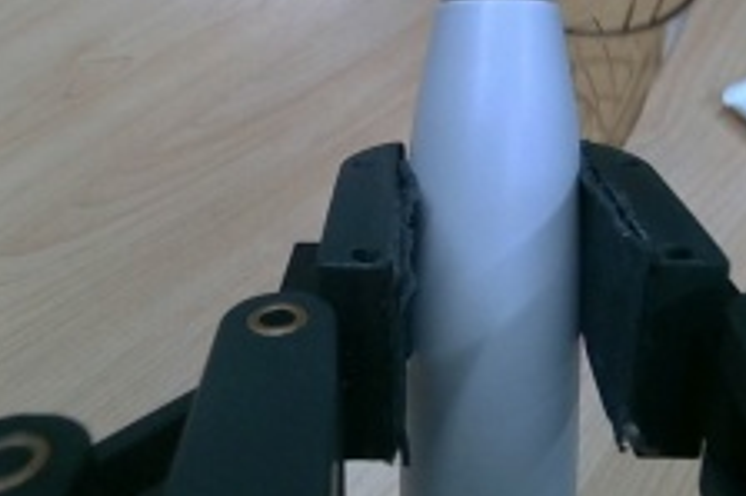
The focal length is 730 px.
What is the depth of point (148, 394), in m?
0.23
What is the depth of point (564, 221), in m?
0.09
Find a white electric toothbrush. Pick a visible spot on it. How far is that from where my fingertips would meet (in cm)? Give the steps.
Where the fingertips would meet: at (475, 211), depth ≈ 11.4 cm
White electric toothbrush: at (494, 367), depth ≈ 9.2 cm
Ahead = object depth − fingertip depth = 9.2 − 11.4 = -2.2 cm
Right of the fingertips ≈ 0.1 cm
Down from the fingertips ≈ 1.8 cm
Straight-line distance = √(ahead² + right² + down²) = √((-2.2)² + 0.1² + 1.8²) = 2.8 cm
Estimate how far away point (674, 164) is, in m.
0.29
